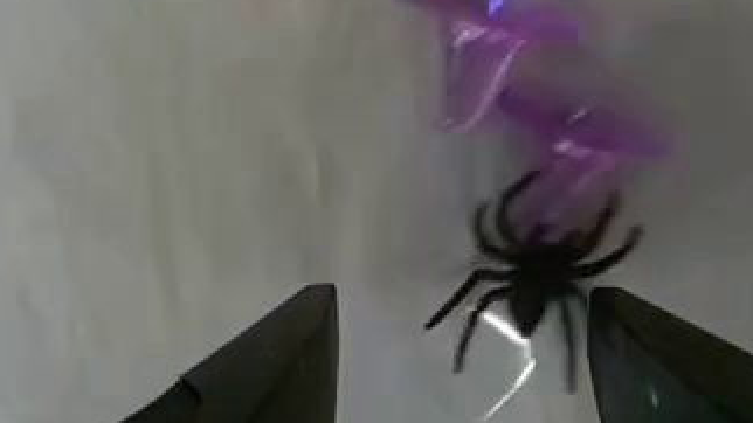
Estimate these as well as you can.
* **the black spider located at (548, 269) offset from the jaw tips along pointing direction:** 0.010 metres
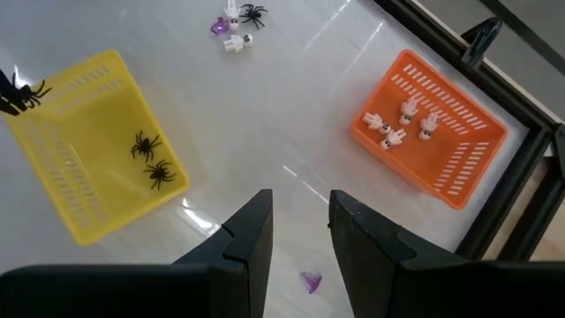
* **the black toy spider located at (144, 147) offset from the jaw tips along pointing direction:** 0.205 metres
